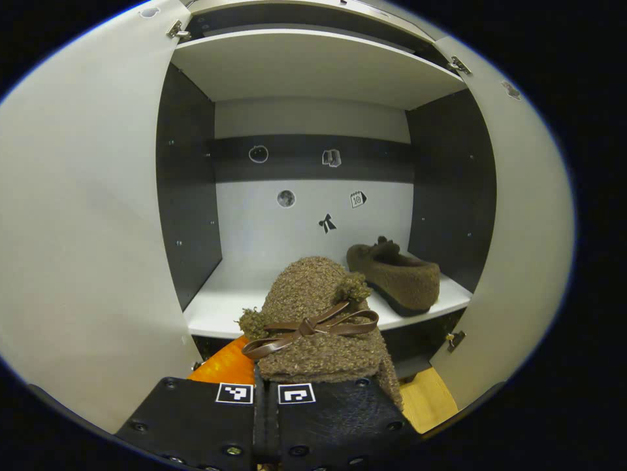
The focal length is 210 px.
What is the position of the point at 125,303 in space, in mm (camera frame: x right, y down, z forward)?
(-140, 61, 103)

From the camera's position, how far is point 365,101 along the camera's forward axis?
40.7 cm

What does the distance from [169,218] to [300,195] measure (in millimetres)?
293

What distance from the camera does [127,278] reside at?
11.1 cm

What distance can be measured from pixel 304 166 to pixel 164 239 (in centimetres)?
33.2

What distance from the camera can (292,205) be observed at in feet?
1.504

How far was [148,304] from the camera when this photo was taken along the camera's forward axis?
135 mm

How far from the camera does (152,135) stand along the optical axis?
13.3cm

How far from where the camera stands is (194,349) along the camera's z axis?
21.0cm

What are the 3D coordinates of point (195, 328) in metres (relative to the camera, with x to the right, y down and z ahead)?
(-0.144, 0.136, 0.210)

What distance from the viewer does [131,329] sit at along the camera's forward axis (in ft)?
0.337

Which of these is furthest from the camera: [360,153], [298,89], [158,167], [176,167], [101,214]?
[360,153]

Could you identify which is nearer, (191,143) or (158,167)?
(158,167)

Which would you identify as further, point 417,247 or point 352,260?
point 417,247

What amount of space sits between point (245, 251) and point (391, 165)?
1.408 ft

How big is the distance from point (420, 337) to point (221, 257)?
0.515 metres

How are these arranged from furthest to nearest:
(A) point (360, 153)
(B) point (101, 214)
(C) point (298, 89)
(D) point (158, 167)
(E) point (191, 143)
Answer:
(A) point (360, 153)
(C) point (298, 89)
(E) point (191, 143)
(D) point (158, 167)
(B) point (101, 214)

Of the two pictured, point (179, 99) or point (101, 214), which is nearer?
point (101, 214)

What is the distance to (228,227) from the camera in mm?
449

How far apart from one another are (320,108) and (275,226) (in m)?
0.332

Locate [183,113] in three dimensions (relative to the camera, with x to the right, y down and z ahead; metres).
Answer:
(-0.181, -0.212, 0.217)

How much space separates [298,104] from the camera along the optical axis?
38.6cm

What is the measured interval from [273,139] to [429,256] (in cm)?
45.6
